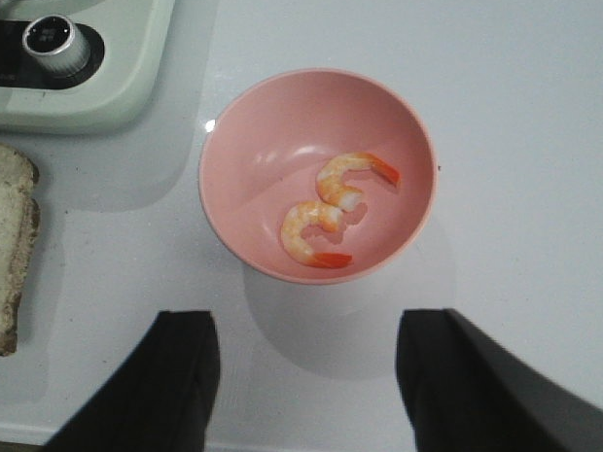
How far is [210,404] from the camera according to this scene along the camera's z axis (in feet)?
0.343

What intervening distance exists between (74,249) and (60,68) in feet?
0.387

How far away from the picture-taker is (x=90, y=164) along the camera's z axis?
13.75 inches

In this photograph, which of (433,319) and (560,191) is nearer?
(433,319)

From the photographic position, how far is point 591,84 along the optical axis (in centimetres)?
35.9

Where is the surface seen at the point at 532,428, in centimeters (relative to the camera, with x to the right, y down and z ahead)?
(3.4, 3.0, 7.2)

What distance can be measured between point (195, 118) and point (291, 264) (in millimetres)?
144

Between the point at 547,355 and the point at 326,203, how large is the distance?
162 millimetres

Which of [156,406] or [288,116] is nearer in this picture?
[156,406]

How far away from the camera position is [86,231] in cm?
33.2

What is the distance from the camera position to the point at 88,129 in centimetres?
31.4

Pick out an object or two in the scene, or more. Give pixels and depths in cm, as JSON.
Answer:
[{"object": "pink bowl", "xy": [246, 141], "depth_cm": 30.5}]

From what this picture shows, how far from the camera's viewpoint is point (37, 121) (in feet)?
0.999

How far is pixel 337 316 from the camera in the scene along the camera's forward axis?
0.306 metres

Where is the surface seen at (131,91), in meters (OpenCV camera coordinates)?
(-0.108, -0.085, 0.304)

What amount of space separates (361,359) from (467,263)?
0.305 ft

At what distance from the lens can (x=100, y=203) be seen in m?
0.339
